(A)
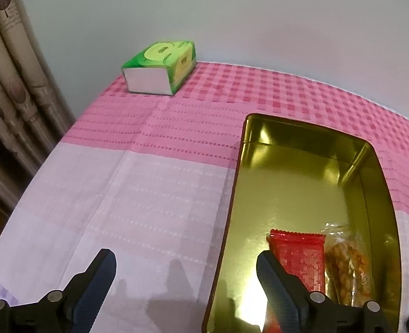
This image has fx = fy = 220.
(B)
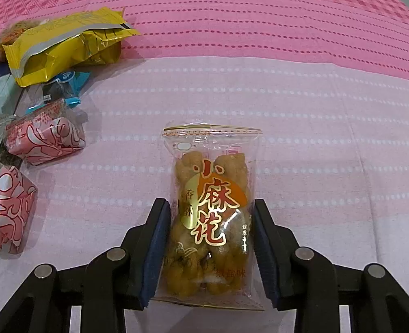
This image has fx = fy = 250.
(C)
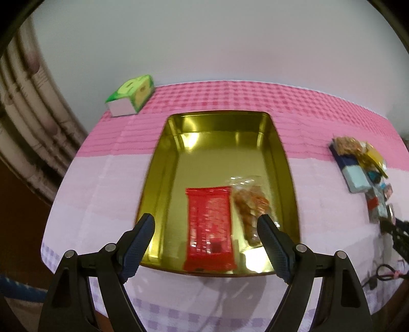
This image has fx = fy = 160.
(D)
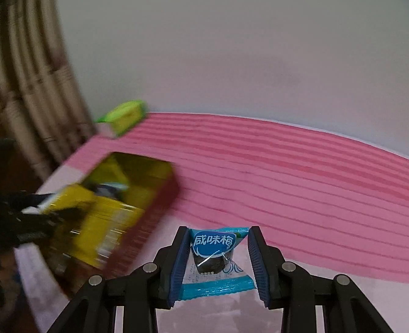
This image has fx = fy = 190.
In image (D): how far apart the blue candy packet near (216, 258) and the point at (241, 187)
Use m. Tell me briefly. Straight line: 0.184 metres.
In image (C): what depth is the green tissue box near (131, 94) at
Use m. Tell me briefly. 0.320 metres from the camera.
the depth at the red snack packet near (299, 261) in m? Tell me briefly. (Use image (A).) Depth: 0.166 metres.
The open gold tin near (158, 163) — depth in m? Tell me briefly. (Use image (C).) Estimated at 0.215 metres.
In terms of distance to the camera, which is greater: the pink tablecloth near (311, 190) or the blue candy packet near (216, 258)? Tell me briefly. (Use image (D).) I'd go with the pink tablecloth.
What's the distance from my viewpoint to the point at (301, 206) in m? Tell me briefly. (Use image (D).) About 0.224 metres from the camera.
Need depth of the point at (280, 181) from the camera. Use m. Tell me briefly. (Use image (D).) Close to 0.266 metres.
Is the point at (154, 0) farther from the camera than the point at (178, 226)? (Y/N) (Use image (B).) Y.
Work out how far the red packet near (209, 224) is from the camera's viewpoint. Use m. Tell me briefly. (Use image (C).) 0.179 metres or so.
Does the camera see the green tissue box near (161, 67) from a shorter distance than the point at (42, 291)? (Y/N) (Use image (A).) N.
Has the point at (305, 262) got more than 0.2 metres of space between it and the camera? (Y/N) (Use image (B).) N.
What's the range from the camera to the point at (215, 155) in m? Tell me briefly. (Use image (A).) 0.266 metres from the camera.
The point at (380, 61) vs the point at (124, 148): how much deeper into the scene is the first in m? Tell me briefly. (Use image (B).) The point at (380, 61) is 0.037 metres farther back.
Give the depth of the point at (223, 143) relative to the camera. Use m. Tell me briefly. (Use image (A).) Approximately 0.279 metres.
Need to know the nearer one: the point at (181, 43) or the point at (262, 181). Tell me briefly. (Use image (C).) That would be the point at (262, 181).
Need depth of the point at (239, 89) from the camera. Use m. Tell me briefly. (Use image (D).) I'd estimate 0.397 metres.
